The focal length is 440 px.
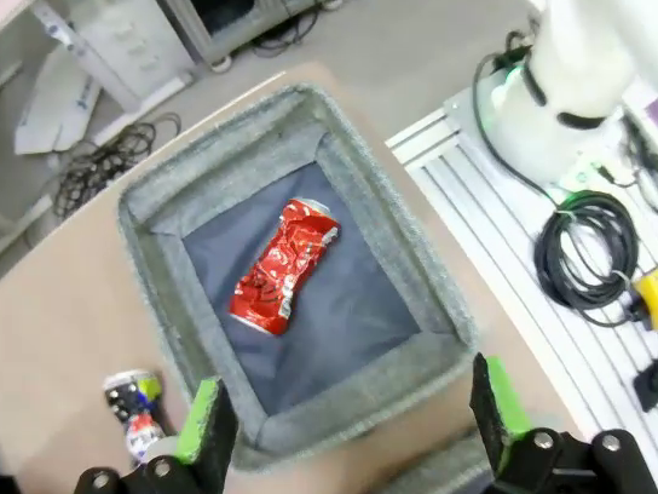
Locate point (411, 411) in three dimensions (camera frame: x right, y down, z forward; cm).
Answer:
(7.5, 14.9, 37.5)

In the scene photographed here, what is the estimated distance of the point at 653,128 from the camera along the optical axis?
0.50 m

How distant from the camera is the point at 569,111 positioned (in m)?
0.40

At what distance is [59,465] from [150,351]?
0.20 meters

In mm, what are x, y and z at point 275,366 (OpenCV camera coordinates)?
(-50, 110, 393)

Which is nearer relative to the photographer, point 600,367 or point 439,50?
point 600,367

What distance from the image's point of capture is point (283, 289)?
0.38 m

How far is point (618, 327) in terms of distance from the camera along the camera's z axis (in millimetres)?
495

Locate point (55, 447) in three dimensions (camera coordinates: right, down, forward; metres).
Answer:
(-0.321, 0.230, 0.404)

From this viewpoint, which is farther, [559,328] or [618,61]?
[559,328]

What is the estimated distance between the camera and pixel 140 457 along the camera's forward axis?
0.34m

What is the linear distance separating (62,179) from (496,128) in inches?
60.23

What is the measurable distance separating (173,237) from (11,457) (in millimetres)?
367

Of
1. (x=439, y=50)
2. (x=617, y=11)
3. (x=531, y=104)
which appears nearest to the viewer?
(x=617, y=11)

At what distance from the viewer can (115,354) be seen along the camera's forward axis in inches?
16.74

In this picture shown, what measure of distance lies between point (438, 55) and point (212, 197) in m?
1.23

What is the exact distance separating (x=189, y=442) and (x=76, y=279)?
17.04 inches

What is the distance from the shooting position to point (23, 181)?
1.51 m

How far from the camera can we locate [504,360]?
38.2 cm

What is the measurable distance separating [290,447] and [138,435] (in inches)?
5.61

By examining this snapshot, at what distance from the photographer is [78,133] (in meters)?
1.47

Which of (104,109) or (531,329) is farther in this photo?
(104,109)

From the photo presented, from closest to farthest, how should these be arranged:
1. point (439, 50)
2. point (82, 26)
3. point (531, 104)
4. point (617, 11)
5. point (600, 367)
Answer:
point (617, 11) < point (531, 104) < point (600, 367) < point (82, 26) < point (439, 50)
